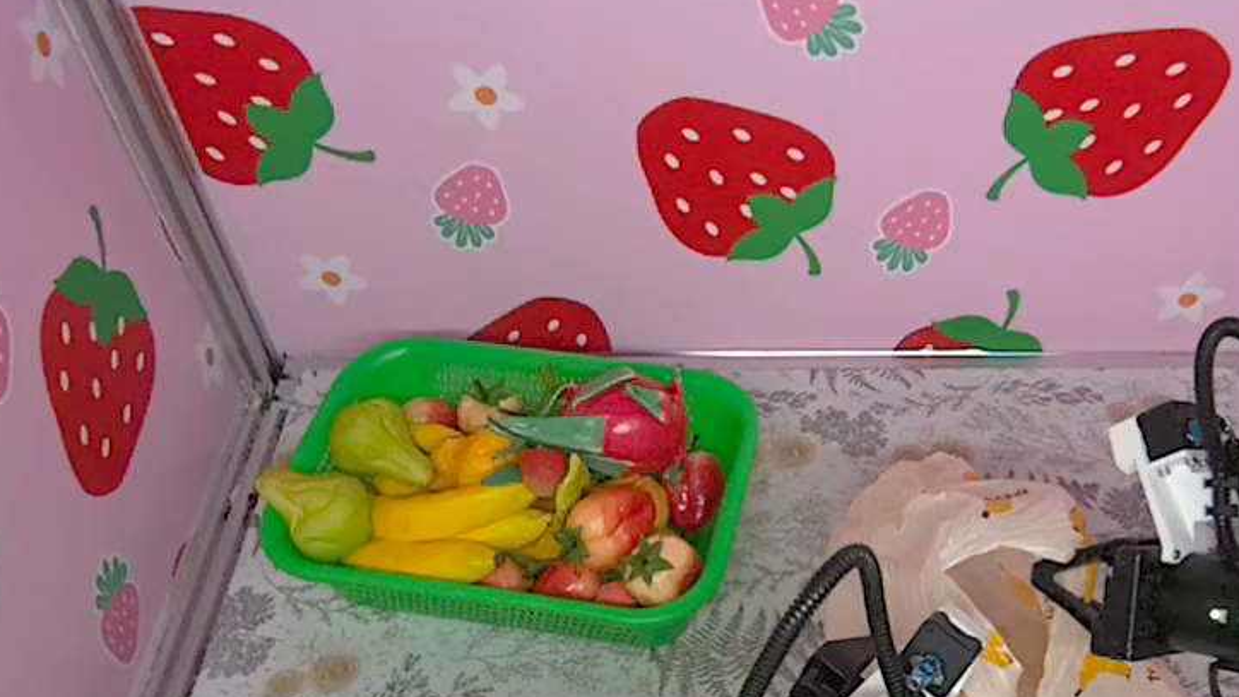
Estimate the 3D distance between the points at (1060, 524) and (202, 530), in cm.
82.2
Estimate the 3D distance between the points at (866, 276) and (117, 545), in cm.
69.7
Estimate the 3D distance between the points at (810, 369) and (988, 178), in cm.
25.2
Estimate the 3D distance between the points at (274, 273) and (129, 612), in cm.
34.2
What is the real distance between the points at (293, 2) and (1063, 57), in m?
0.617
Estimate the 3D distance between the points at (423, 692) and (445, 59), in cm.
51.8
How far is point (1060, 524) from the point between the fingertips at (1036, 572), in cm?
5.0
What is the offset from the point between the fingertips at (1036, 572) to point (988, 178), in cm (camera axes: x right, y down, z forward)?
2.0, -33.1, 32.4
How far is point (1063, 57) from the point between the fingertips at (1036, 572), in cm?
47.6
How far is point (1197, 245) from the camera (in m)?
1.186
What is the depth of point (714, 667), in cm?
102.3
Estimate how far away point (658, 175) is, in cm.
111.7
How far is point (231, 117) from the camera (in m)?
1.065
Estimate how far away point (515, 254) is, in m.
1.181
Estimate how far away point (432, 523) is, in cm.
101.2
